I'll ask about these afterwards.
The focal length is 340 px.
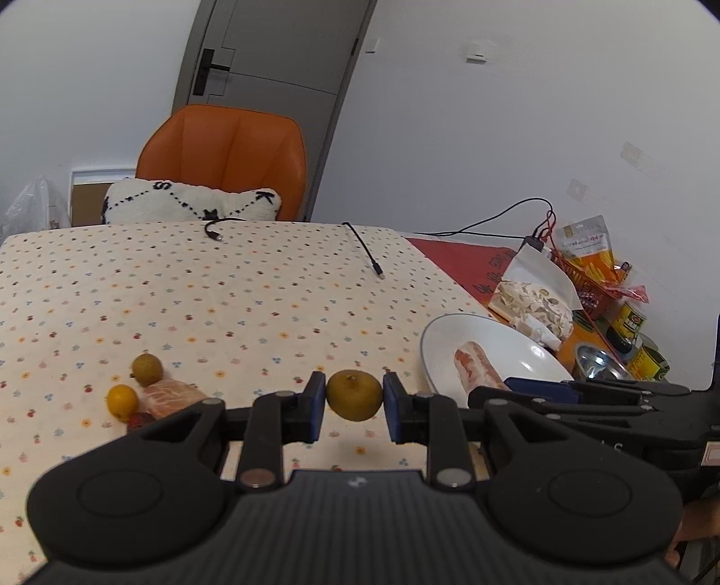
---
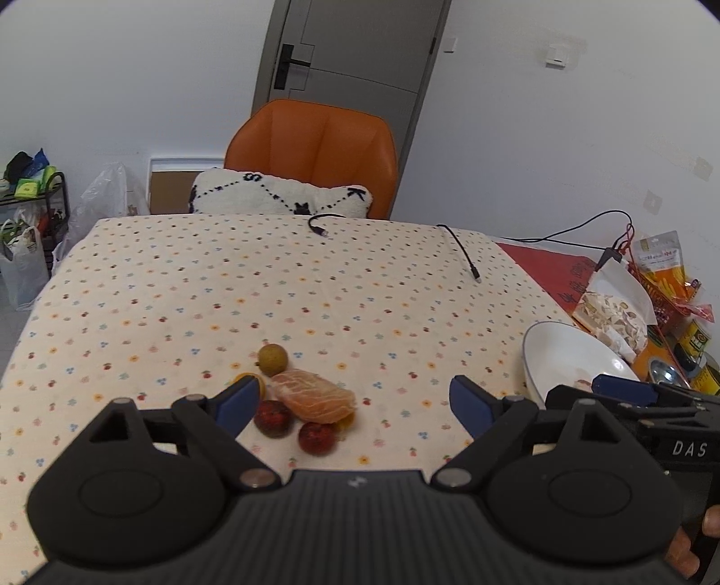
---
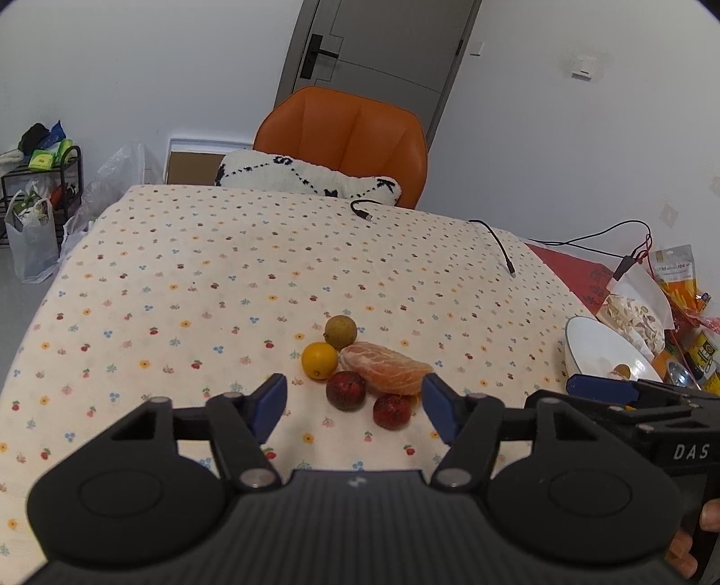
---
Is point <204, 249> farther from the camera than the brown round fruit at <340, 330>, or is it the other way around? point <204, 249>
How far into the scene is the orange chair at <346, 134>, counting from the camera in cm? 86.9
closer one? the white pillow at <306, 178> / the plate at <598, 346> plate
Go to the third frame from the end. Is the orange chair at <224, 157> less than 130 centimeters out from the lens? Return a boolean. true
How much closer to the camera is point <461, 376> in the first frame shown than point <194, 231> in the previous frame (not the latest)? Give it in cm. 19.8
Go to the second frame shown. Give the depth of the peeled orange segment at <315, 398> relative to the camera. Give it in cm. 20.6
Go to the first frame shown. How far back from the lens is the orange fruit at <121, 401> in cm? 17.6
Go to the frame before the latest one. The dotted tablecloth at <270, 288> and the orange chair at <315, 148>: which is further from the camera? orange chair
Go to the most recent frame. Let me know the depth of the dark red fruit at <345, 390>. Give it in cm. 20.6
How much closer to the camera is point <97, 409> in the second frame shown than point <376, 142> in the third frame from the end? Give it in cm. 124.2
